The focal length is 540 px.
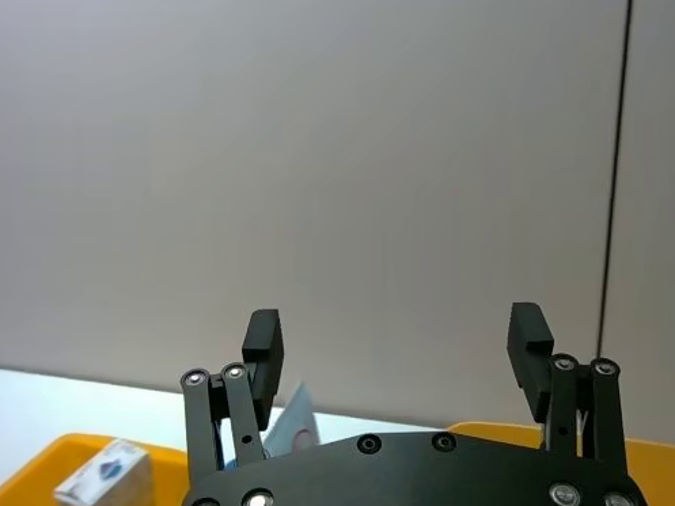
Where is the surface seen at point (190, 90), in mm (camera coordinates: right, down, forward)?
(-138, -154, 515)

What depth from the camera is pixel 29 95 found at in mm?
574

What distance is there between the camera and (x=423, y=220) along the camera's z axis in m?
0.488

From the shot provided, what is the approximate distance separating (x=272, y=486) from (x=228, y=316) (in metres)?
0.500

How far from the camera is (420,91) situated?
44.9 cm

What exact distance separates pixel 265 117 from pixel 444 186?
17.7 cm

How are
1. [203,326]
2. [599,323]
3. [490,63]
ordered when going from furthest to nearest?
[203,326] → [599,323] → [490,63]

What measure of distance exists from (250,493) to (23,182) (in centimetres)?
61.6

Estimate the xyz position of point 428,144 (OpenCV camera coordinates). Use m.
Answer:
(0.079, -0.095, 0.462)

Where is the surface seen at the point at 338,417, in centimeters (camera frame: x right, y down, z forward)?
(0.2, 18.5, 60.0)

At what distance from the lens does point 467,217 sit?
1.555 ft

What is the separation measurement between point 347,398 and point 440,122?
0.315 meters

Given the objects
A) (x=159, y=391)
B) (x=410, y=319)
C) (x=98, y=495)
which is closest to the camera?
(x=98, y=495)

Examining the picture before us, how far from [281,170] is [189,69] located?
0.413 feet

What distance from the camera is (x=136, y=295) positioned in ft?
2.048

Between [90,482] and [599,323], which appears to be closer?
[90,482]

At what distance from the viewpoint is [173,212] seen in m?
0.567

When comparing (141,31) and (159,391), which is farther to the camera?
(159,391)

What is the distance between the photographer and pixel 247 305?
22.94 inches

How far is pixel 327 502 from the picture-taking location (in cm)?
10.2

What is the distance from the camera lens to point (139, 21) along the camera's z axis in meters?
0.508

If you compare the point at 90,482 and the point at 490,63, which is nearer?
the point at 90,482

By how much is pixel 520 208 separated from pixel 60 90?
46.9 cm
